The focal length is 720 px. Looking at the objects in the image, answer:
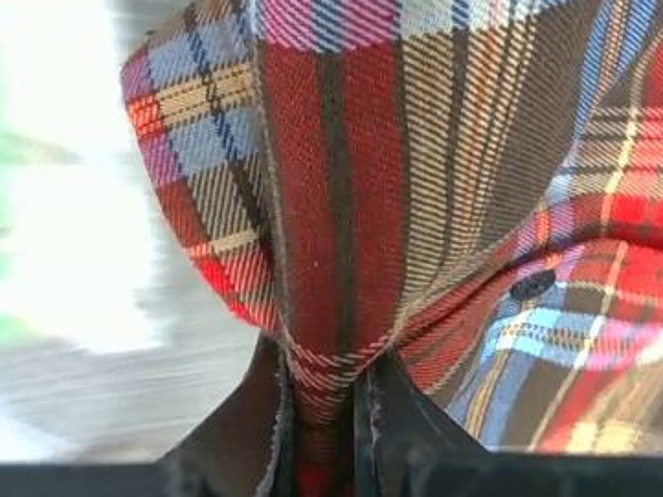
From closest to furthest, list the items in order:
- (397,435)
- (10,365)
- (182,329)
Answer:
(397,435), (182,329), (10,365)

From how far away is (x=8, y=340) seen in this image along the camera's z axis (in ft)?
1.325

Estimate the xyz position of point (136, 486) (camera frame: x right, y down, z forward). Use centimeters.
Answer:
(-0.9, 1.2, 3.5)

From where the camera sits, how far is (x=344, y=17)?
3.54 inches

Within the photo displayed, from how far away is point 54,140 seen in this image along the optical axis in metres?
0.300

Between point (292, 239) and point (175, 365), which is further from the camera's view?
point (175, 365)

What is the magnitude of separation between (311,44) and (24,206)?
270 millimetres

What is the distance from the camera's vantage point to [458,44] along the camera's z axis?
0.097 m

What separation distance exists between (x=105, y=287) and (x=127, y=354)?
0.073 metres

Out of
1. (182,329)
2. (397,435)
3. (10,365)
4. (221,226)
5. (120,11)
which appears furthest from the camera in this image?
(10,365)

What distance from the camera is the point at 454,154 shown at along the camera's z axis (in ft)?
0.352

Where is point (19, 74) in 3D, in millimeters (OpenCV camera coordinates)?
(-121, -67, 280)

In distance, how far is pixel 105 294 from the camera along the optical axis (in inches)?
13.76

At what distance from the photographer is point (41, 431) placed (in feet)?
1.576

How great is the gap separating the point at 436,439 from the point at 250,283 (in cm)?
4.3

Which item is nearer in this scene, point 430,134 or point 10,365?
point 430,134

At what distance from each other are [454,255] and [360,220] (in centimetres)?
2.1

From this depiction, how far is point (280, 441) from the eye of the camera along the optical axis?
8.7 cm

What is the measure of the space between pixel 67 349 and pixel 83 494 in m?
0.392

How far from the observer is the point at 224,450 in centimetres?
8.2

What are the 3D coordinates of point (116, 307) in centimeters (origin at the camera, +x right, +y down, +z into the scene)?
(-10.4, 2.8, 35.1)

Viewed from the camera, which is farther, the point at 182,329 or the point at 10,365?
the point at 10,365
